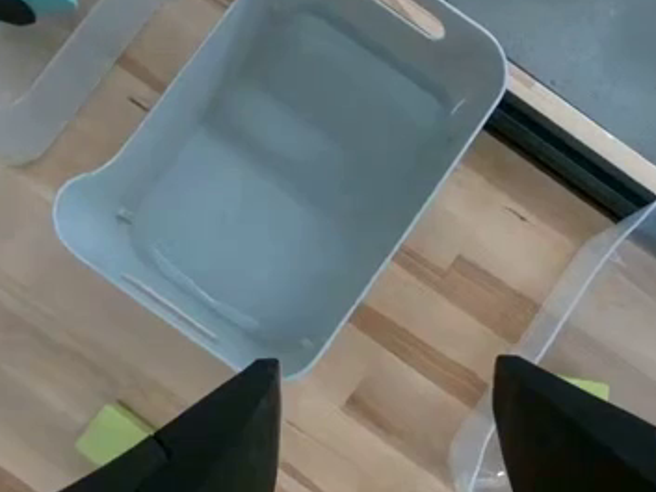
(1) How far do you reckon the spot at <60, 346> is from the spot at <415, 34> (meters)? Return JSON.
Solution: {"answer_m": 0.267}
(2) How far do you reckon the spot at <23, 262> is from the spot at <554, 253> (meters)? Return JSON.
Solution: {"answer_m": 0.316}
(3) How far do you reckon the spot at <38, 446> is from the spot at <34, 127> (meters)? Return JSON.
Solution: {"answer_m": 0.188}
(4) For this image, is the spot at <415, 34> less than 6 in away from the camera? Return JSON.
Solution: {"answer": false}
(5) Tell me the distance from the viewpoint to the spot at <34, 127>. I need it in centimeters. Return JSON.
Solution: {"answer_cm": 36.7}
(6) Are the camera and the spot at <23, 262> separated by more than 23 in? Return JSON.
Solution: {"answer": false}
